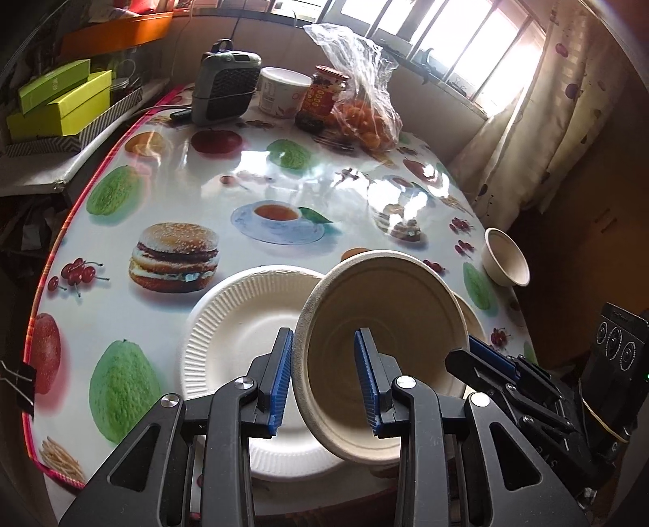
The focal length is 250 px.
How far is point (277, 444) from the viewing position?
0.524 feet

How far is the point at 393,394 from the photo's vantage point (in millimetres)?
77

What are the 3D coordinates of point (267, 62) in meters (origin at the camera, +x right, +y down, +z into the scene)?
(-0.148, -0.566, 0.482)

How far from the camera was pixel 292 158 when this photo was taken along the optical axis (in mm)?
362

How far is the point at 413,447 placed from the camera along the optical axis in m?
0.05

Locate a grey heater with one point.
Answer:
(225, 93)

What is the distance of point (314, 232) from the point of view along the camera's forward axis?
11.54 inches

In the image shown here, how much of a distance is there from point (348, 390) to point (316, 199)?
252mm

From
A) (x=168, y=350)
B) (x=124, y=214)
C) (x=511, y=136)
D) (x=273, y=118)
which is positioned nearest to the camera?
(x=168, y=350)

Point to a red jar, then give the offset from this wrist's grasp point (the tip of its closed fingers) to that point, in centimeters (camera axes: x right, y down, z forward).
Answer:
(323, 99), offset (0.1, -35.1, 24.8)

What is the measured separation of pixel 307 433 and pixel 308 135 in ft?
1.54

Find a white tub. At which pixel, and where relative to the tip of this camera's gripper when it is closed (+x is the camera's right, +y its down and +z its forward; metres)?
[282, 93], offset (-0.077, -0.378, 0.255)

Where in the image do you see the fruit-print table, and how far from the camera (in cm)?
[195, 170], 27.8 cm

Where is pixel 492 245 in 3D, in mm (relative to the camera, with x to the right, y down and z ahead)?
(338, -54, 413)

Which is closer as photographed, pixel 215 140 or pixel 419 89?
pixel 215 140

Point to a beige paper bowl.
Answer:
(390, 324)

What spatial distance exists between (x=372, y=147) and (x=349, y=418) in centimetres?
50.1

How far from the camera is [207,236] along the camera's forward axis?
0.781 feet

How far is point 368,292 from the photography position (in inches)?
6.40

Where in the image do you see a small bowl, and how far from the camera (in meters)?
(507, 264), 0.409 meters

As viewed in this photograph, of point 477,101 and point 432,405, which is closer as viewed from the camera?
point 432,405

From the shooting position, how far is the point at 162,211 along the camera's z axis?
0.23 metres

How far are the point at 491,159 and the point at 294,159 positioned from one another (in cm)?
67.7
